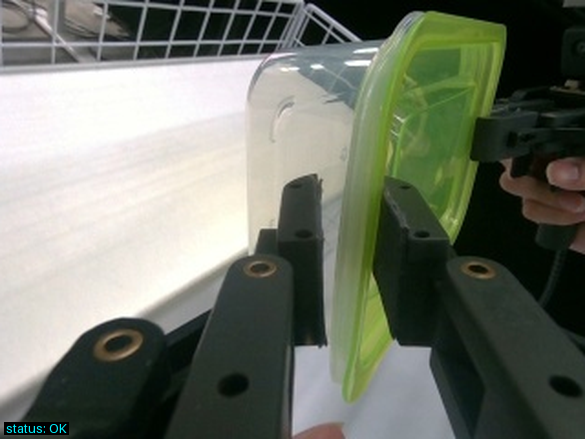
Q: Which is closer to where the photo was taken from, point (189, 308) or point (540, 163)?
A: Point (540, 163)
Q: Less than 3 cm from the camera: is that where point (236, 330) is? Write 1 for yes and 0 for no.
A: 0
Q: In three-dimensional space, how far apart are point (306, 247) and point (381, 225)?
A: Roughly 2.5 cm
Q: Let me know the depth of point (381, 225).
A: Roughly 9.8 cm
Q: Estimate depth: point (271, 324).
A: Roughly 6.2 cm
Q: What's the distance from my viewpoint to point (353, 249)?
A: Roughly 10.2 cm
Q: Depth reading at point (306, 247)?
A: Roughly 8.3 cm
